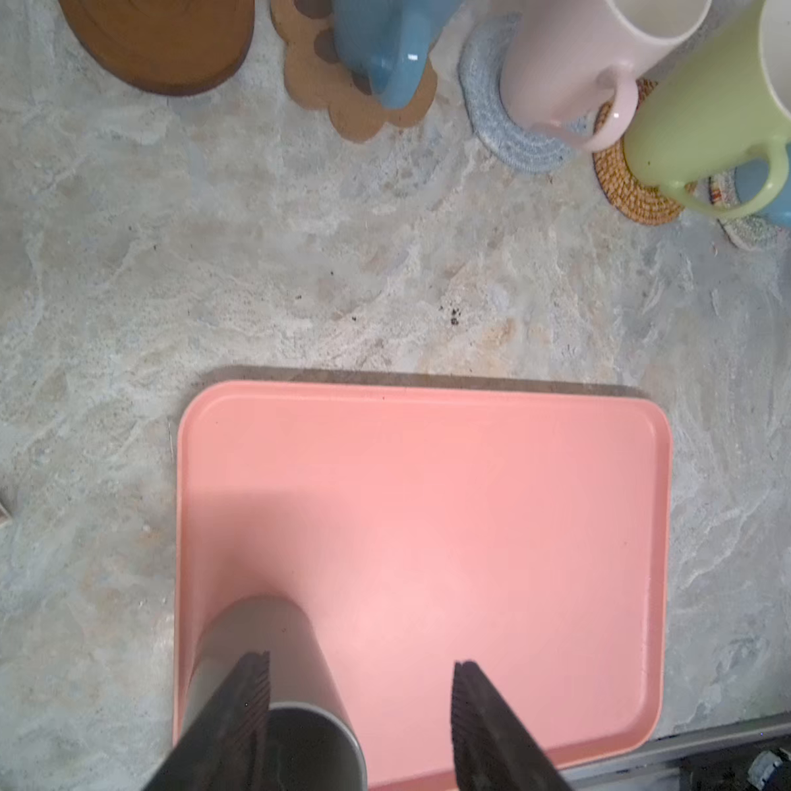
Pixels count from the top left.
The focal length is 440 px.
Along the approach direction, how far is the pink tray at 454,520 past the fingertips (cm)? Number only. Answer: 19.0
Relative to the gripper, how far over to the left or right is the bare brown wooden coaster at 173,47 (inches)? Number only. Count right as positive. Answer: -4.5
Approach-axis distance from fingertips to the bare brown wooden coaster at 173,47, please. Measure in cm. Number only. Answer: 26.1
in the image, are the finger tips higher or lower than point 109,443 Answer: lower
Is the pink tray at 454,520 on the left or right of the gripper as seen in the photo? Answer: right
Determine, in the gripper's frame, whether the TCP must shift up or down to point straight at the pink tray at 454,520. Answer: down
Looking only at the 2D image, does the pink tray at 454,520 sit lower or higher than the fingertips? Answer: higher
